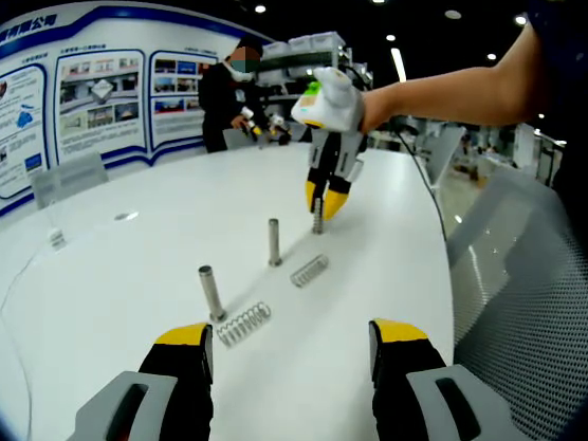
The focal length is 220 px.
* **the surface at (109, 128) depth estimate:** 1420 millimeters.
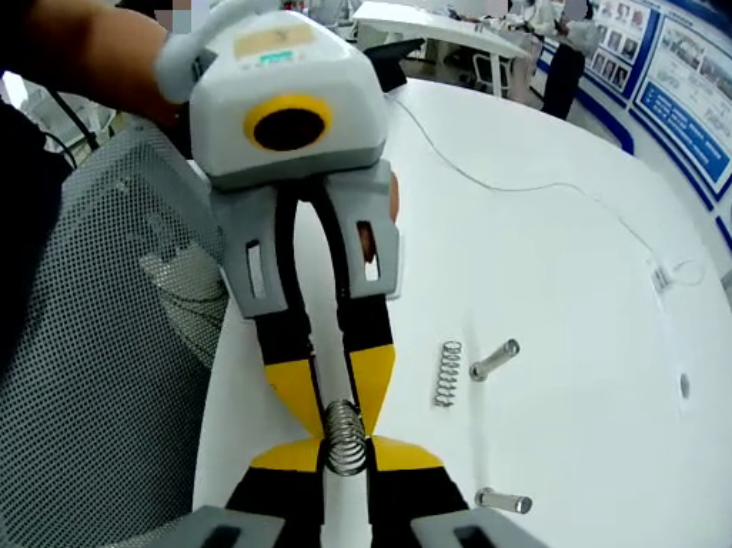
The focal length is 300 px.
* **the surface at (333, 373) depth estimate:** 218 millimeters.
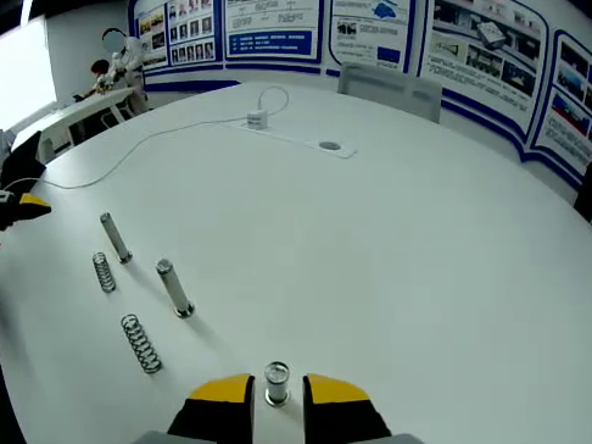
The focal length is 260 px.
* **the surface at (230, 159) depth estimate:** 407 millimeters.
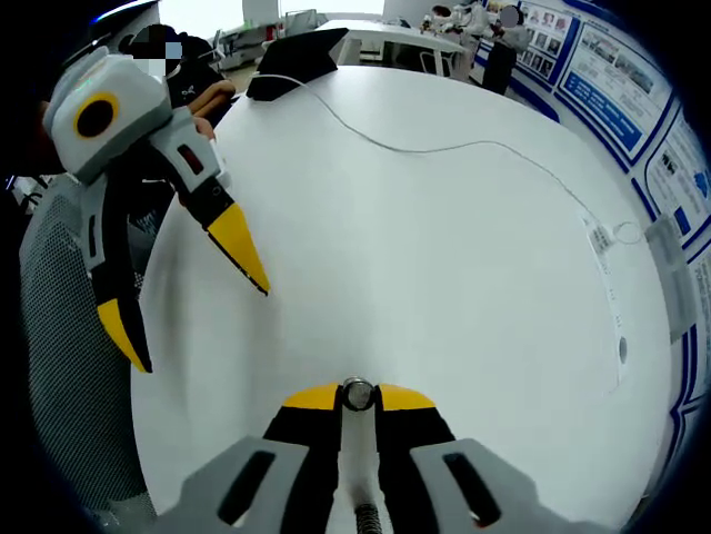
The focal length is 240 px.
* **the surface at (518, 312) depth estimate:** 173 millimeters.
